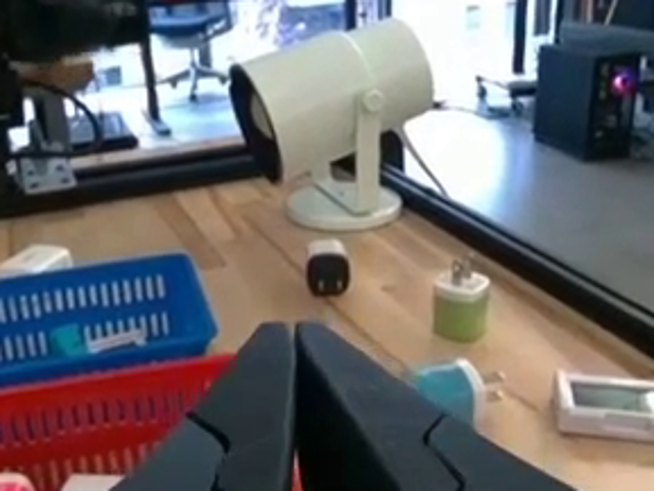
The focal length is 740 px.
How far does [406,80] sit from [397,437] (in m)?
0.57

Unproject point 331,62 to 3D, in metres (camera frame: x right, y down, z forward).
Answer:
(0.002, -0.149, 0.602)

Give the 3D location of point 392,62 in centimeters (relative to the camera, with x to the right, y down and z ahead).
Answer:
(5.2, -15.1, 61.7)

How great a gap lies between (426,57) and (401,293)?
21.8cm

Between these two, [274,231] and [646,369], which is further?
[274,231]

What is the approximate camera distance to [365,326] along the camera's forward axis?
489 millimetres

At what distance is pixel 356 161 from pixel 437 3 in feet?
14.61

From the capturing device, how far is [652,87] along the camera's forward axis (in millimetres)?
3390

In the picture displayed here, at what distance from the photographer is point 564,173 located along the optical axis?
10.575ft

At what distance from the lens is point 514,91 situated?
155.35 inches

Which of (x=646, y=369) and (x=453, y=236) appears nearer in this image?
(x=646, y=369)

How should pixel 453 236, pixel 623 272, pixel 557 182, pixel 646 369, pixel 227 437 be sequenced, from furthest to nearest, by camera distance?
pixel 557 182 → pixel 623 272 → pixel 453 236 → pixel 646 369 → pixel 227 437

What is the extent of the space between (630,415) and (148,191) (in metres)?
0.51

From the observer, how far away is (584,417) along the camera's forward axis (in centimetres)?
38.0

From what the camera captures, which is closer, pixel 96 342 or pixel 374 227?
pixel 96 342

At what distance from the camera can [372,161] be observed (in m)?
0.63

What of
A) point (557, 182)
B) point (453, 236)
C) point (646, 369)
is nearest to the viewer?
point (646, 369)

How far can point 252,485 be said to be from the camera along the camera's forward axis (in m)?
0.06

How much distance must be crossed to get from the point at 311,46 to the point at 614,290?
298 mm

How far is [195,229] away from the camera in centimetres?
65.2

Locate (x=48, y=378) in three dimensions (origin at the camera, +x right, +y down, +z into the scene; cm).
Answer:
(-13.4, 6.4, 34.2)

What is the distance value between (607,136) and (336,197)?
2977 mm

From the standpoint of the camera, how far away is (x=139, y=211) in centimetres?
70.0
